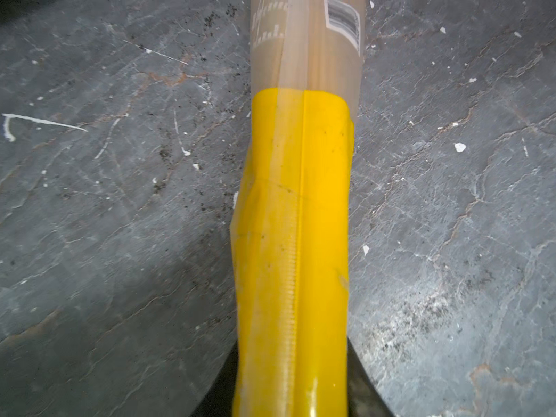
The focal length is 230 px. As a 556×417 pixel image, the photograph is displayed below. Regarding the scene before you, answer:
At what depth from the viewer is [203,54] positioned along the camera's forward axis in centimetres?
18.6

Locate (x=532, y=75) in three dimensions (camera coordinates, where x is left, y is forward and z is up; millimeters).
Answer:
(-198, 165, 97)

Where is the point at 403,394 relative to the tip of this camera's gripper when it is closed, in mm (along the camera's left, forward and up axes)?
(-65, 35, -52)

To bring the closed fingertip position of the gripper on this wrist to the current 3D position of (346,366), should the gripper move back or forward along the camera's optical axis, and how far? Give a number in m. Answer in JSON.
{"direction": "back", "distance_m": 0.032}

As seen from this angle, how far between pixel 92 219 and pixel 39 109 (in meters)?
0.097

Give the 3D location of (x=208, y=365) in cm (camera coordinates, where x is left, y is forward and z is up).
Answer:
(4.0, 14.2, -8.5)

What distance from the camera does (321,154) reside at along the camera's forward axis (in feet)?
0.278

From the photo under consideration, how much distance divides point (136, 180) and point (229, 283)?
9.4 centimetres

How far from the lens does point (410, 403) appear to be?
130 millimetres

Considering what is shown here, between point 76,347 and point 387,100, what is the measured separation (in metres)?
0.254

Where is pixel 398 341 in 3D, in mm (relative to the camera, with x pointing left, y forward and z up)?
(-72, 137, -74)

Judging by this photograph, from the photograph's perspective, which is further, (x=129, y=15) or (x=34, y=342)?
(x=129, y=15)

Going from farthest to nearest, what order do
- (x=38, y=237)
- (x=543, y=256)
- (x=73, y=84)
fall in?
(x=73, y=84)
(x=38, y=237)
(x=543, y=256)

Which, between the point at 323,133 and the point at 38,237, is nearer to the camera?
the point at 323,133

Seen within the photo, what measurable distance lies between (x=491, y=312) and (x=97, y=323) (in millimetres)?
239

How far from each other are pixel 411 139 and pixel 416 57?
6.8 cm

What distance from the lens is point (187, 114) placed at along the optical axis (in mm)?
176

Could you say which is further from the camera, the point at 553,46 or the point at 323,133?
the point at 553,46

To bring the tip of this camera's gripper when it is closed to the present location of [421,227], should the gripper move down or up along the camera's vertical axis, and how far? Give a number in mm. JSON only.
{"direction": "up", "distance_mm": 35}

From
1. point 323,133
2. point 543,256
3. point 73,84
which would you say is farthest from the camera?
point 73,84

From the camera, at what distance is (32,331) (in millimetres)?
153

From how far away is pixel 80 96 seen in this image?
0.185 metres

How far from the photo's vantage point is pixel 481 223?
14.6 cm

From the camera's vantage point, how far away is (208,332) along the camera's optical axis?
14.6 cm

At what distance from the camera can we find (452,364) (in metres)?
0.133

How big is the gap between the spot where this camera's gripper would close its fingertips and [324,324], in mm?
38

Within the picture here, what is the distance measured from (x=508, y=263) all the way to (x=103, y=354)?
254mm
